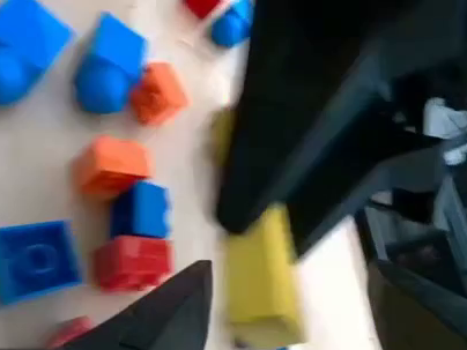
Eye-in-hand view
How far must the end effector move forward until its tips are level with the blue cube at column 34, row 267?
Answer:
~0.049 metres
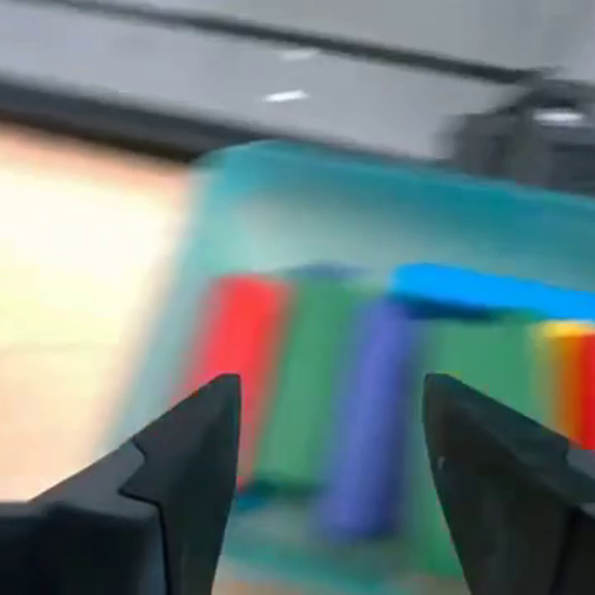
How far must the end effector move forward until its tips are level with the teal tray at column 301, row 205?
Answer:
~0.100 metres
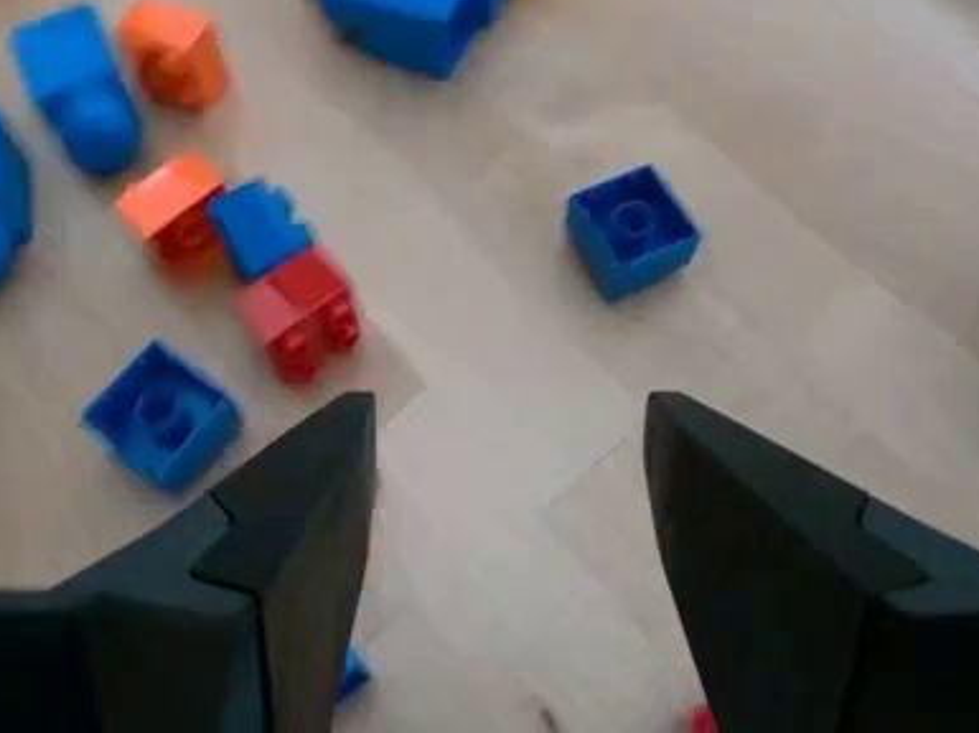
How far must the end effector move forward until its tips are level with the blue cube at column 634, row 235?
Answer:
~0.154 metres
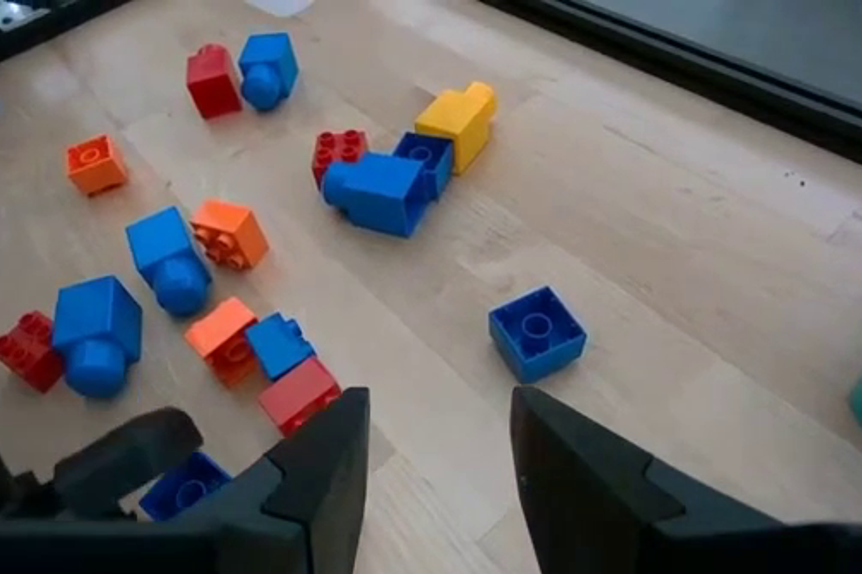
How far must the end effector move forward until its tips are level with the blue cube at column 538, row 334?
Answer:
~0.134 metres
